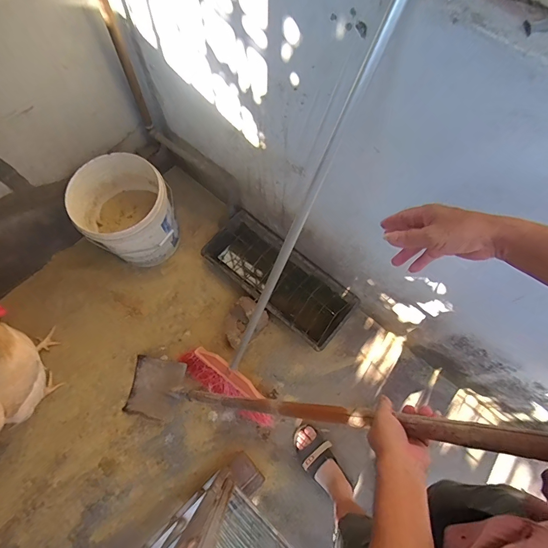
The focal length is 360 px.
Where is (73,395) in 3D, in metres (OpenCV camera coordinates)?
(-0.705, 0.426, 1.274)

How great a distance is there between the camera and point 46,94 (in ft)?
3.29

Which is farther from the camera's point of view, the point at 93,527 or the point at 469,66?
the point at 93,527

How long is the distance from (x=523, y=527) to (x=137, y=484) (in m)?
1.16

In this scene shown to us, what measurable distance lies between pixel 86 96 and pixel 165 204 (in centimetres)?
38.7

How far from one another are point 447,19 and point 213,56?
56.6cm

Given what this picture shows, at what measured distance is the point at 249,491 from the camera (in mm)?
1116

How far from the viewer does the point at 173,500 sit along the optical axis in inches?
45.66

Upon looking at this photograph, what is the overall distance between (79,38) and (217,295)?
0.88m

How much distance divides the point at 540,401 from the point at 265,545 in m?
0.83

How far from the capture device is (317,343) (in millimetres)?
1275

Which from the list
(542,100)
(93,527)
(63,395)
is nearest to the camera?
(542,100)

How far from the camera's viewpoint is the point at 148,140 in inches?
53.12

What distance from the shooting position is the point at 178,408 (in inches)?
49.16

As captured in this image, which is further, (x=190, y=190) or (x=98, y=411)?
(x=190, y=190)

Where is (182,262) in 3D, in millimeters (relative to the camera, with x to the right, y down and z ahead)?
(-367, -46, 1448)

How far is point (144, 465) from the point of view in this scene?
3.946 feet

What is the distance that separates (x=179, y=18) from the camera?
0.84m

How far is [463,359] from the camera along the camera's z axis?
43.76 inches

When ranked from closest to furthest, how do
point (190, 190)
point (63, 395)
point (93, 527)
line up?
point (93, 527) → point (63, 395) → point (190, 190)

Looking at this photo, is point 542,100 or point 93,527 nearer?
point 542,100

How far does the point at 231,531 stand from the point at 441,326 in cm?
75.9

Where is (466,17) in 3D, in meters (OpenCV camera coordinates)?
(0.242, -0.321, 0.455)
